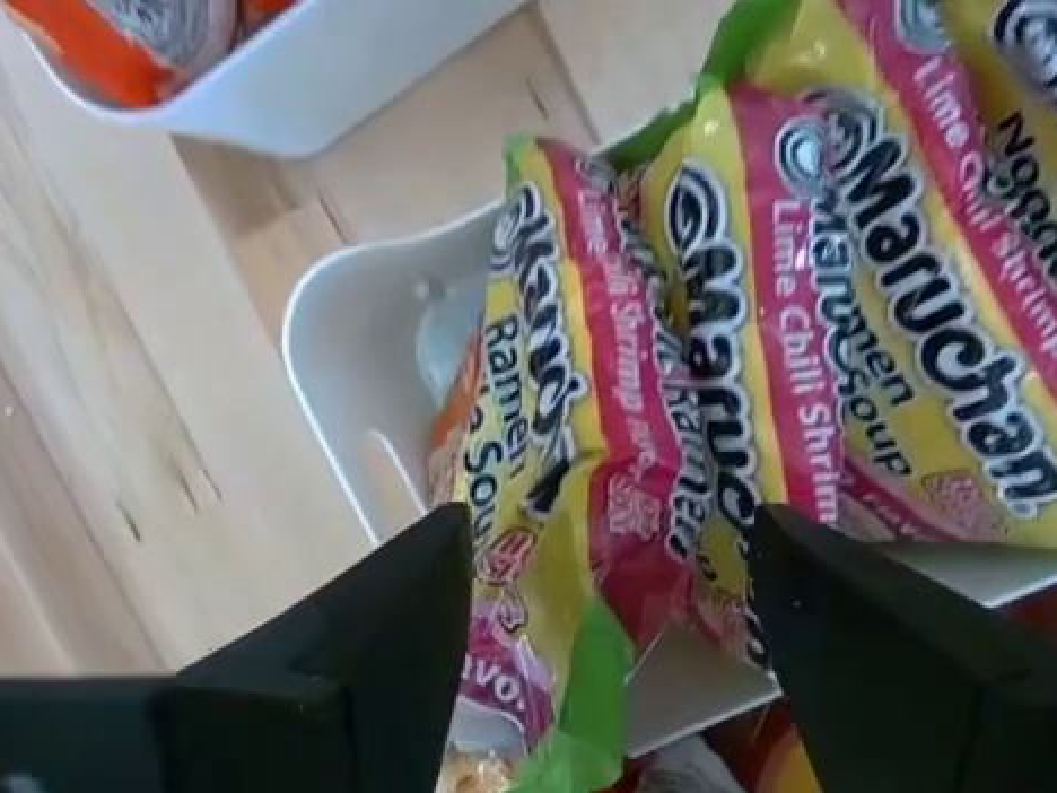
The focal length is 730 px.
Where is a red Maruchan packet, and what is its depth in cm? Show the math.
Position in the image: (730, 188)
Edges: (727, 87), (761, 664)
Size in the image = √((761 − 727)² + (664 − 87)²) = 578 px
Physical size ≈ 11.0 cm
Distance from the camera = focal length × physical size ÷ size in the image = 730 × 11.0 ÷ 578 = 13.9 cm
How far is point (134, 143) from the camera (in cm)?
25.2
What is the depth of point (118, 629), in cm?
27.2
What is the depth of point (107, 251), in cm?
25.7
